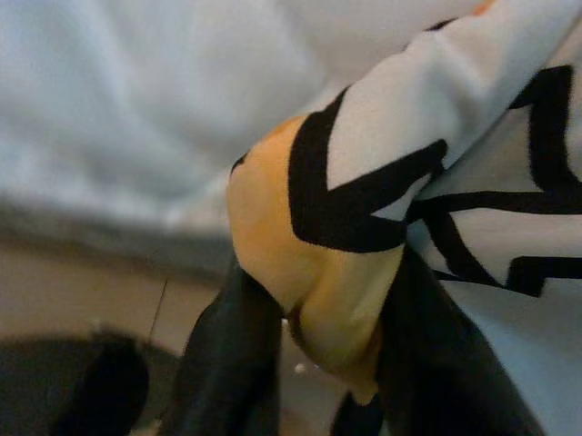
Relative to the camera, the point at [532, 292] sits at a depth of 7.8 centimeters.
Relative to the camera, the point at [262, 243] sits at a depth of 6.5 centimeters.
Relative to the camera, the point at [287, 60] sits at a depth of 8.2 centimeters.
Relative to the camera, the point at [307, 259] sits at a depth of 6.2 centimeters.
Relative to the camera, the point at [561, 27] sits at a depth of 6.2 centimeters.
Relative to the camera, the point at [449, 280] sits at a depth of 9.2 centimeters.
